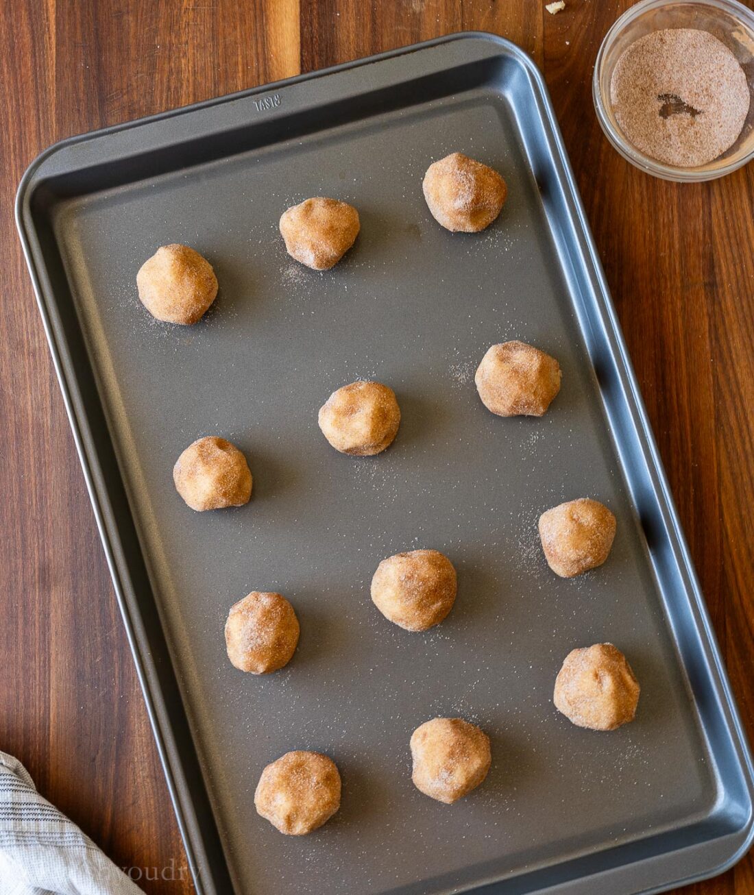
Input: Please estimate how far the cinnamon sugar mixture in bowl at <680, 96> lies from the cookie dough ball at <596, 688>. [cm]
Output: 32.5
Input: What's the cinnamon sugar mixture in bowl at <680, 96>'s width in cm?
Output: 7.3
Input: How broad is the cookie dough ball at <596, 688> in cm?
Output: 4.4
